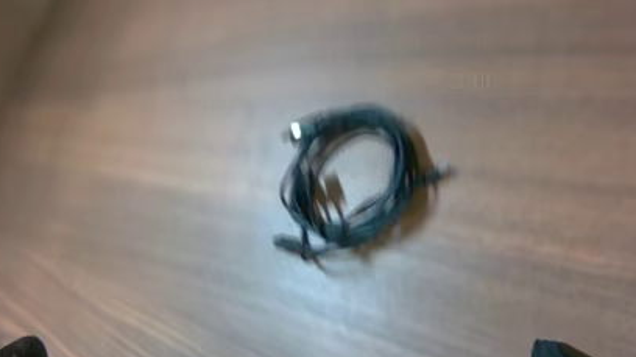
Comparing how far pixel [524, 212] and pixel [502, 19] are from the camera, the nearer is pixel [524, 212].
The camera is separated from pixel [198, 289] by 19 inches.
The depth at pixel [569, 169] is 13 inches.
Pixel [198, 289] and pixel [128, 240] sit about 5 inches from each other.
Pixel [128, 240] is at a depth of 22 inches.
When pixel [226, 275] and pixel [611, 212] are compared by distance to the camera, the closer is pixel [611, 212].
